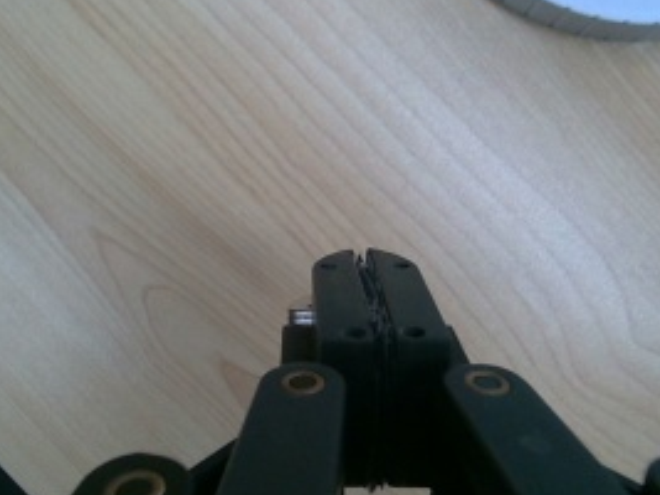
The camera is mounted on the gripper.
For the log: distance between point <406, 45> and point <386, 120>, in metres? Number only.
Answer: 0.028
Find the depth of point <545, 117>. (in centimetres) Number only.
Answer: 20.2
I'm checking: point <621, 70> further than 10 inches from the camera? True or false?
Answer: false
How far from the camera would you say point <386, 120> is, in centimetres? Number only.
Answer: 20.4
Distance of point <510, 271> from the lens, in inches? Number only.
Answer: 8.1
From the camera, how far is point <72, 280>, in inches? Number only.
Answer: 8.3
